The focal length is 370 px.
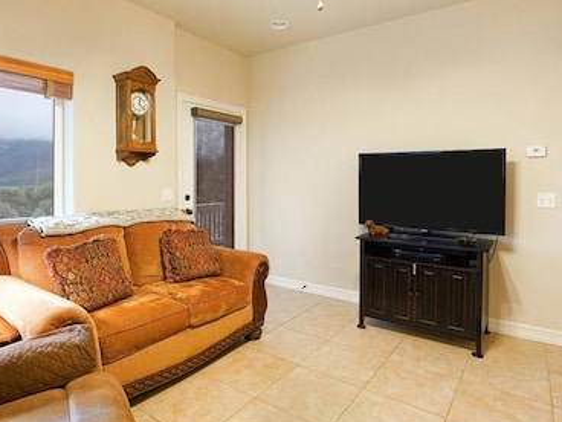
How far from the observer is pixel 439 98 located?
3.37 m

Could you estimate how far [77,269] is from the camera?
2204mm

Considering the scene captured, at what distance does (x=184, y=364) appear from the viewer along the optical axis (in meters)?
2.36

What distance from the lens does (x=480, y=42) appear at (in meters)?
3.16

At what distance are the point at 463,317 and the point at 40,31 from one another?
146 inches

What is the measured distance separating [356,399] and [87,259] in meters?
1.83

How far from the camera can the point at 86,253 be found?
7.61 feet

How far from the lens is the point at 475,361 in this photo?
2714 millimetres

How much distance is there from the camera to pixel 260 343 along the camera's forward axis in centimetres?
294

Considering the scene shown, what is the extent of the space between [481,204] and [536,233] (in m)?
0.55

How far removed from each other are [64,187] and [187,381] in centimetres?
178

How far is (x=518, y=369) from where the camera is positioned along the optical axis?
2613 mm

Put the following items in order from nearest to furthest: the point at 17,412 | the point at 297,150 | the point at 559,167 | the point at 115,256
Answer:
1. the point at 17,412
2. the point at 115,256
3. the point at 559,167
4. the point at 297,150

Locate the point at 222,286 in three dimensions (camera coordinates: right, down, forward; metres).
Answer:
(-0.43, 0.54, 2.68)

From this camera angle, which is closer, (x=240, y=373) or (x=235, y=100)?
(x=240, y=373)

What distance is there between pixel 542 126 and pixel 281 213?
8.47 feet

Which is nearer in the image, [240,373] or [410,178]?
[240,373]

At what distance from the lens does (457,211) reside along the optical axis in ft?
9.91

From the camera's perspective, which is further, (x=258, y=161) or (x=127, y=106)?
(x=258, y=161)

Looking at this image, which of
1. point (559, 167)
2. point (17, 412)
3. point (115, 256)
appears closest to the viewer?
point (17, 412)

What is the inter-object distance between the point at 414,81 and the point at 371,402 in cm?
272

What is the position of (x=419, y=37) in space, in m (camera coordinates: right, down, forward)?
(1.25, -1.58, 3.43)

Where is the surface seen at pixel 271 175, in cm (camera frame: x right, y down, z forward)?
(-13, -44, 448)
